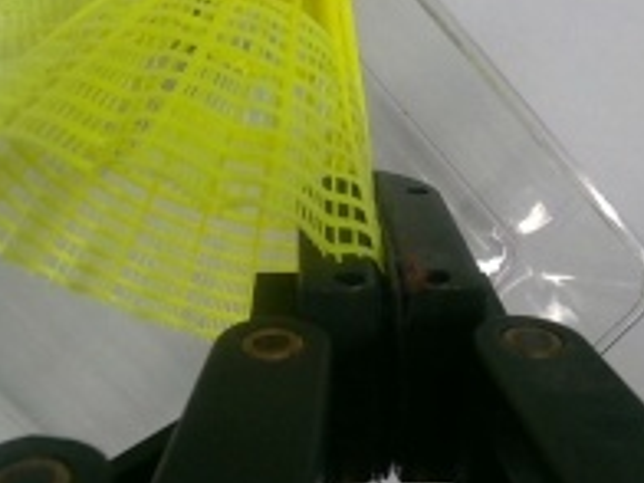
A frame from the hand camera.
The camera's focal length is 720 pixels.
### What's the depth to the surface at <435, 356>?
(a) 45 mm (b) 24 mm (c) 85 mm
c

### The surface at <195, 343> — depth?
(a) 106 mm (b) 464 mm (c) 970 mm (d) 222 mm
d

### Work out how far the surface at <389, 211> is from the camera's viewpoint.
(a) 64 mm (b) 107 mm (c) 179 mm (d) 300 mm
b

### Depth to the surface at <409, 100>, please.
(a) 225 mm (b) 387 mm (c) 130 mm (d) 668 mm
a

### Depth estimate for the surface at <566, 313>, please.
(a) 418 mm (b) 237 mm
b

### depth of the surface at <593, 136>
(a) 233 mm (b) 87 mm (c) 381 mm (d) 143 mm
a

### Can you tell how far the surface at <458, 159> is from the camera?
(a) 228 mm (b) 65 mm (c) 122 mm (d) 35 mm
a

